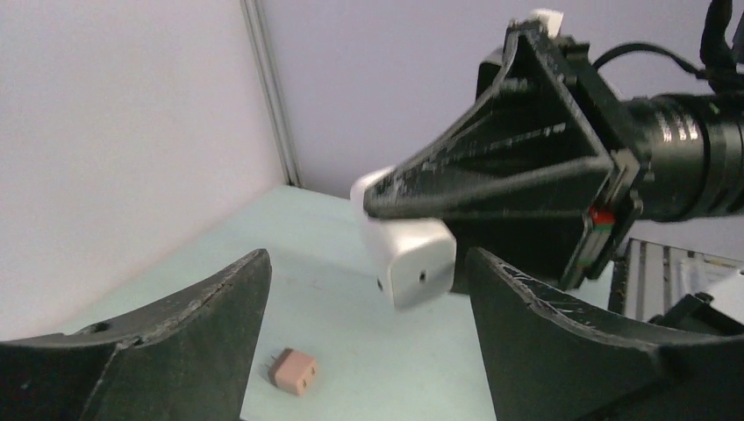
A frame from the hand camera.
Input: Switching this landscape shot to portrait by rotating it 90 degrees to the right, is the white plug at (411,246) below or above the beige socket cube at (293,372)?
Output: below
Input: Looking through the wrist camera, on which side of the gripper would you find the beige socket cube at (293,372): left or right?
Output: left
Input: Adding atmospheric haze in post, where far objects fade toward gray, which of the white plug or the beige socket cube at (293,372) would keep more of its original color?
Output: the white plug
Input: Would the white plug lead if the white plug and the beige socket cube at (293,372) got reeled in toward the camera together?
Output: yes
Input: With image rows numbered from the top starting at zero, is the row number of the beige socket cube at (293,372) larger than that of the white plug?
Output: yes
